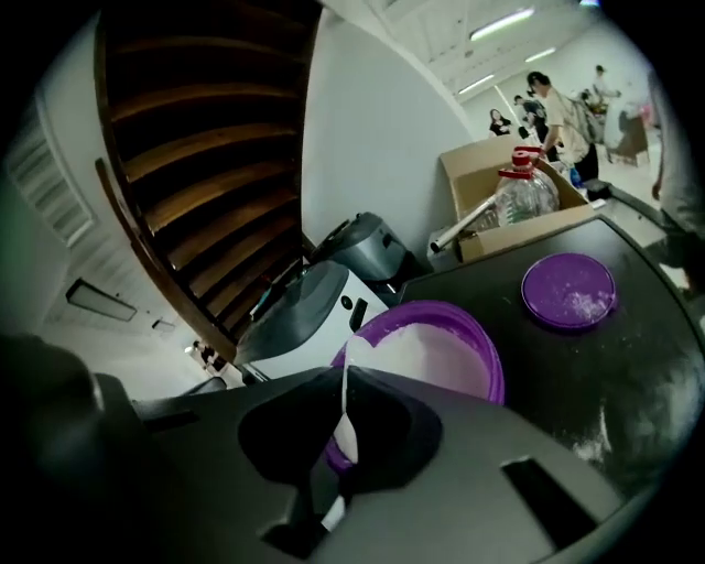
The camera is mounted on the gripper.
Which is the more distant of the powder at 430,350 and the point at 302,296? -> the point at 302,296
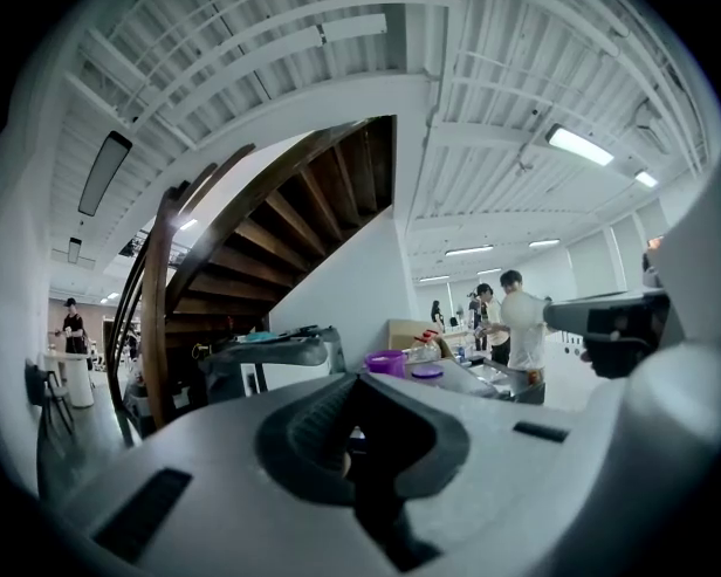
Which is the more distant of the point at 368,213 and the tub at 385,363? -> the point at 368,213
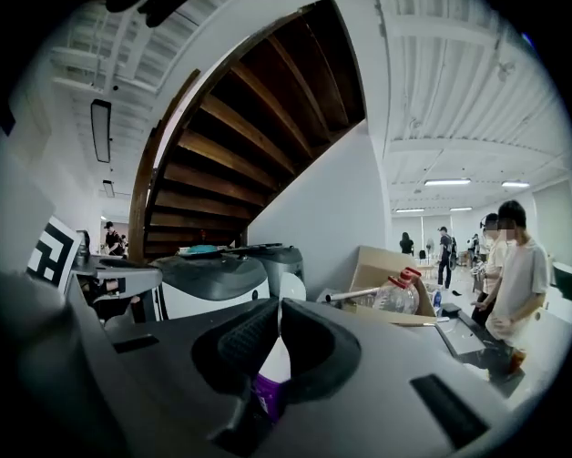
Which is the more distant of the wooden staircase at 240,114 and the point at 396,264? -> the point at 396,264
